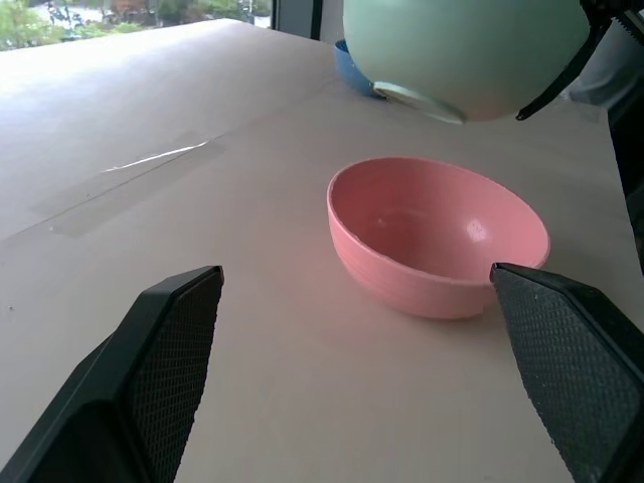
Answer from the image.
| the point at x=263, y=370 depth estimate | 20.3 cm |
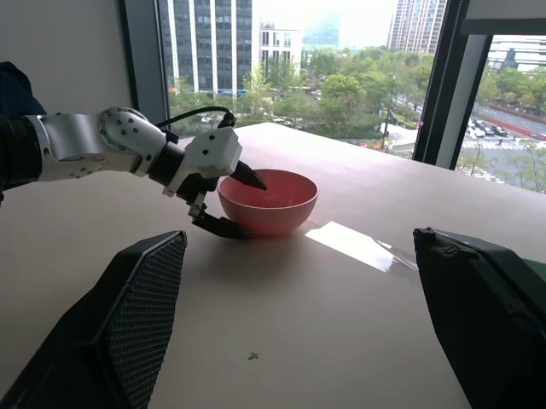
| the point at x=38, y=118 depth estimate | 28.4 cm |
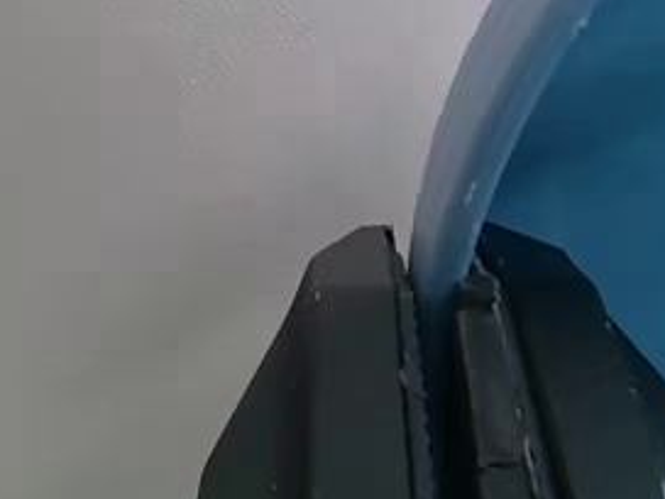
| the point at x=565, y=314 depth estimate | 7.3 cm |
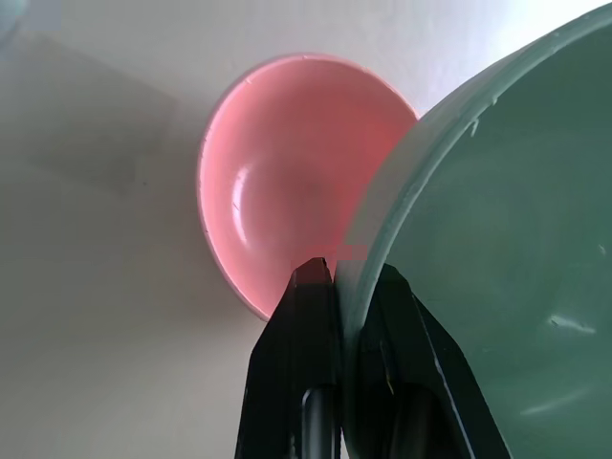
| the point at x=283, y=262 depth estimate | 19.3 cm |
